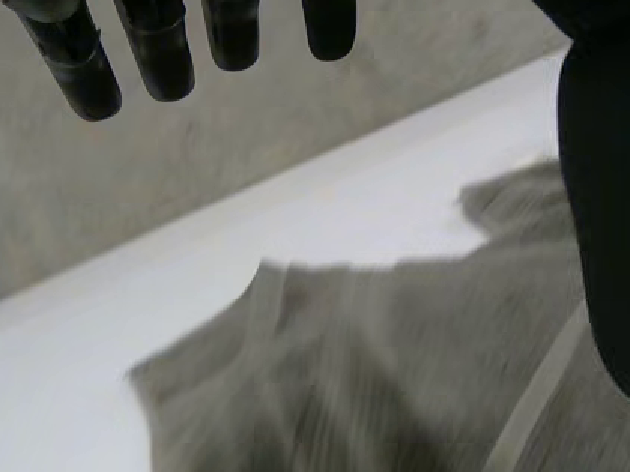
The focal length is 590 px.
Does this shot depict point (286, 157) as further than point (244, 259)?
Yes

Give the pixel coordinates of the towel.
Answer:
[366, 427]

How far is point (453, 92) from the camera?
2.770ft

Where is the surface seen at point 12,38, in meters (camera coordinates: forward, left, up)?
(0.705, 0.341, 0.223)

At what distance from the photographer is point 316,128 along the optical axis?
0.812 m

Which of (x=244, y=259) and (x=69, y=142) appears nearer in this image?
(x=244, y=259)

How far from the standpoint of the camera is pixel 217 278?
1.790 feet

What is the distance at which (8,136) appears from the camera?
728 millimetres

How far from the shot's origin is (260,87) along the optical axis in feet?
2.566

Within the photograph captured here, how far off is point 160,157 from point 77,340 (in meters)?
0.317

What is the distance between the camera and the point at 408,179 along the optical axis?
600 millimetres

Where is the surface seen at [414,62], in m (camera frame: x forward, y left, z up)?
(0.821, -0.137, 0.237)

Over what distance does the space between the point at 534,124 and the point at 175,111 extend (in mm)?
432

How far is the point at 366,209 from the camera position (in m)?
0.571

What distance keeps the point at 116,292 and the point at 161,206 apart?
211 mm

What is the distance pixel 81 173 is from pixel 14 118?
94mm

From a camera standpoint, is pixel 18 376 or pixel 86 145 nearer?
pixel 18 376

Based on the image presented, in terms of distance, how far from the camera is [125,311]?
0.543 metres
